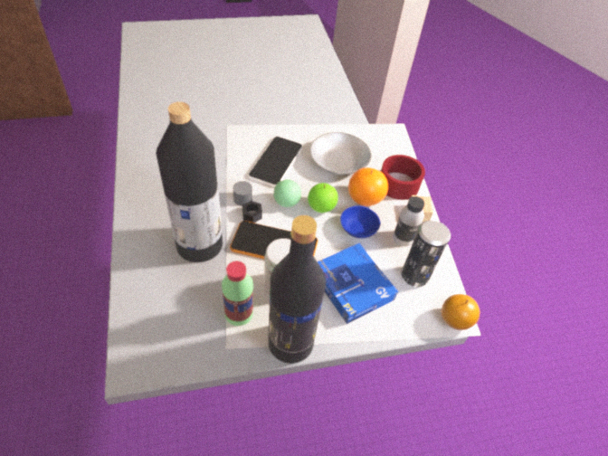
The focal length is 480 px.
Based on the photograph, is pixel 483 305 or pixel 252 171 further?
pixel 483 305

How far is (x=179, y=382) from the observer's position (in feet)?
2.42

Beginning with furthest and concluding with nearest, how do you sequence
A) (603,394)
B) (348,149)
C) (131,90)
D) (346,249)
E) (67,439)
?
1. (603,394)
2. (67,439)
3. (131,90)
4. (348,149)
5. (346,249)

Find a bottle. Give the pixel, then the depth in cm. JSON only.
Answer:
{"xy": [237, 294], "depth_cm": 73.2}

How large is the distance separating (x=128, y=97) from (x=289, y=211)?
0.54 m

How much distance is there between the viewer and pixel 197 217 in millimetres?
787

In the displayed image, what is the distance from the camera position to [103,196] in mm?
2053

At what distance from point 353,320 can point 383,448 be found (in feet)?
2.80

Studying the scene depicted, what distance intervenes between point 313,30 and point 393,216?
0.76 m

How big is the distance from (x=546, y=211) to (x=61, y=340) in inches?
80.98

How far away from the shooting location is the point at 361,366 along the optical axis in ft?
5.41

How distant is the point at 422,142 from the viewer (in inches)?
96.14

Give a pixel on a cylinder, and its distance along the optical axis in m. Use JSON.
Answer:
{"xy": [242, 193], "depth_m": 0.954}

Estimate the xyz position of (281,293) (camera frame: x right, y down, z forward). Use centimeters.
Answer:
(-2.9, 8.6, 62.7)

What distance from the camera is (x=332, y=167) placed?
1064 mm

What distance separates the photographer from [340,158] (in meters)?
1.08

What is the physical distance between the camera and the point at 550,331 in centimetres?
179.3

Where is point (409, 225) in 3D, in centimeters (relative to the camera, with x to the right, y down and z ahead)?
(19.5, -0.4, 89.3)

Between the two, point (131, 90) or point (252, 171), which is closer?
point (252, 171)
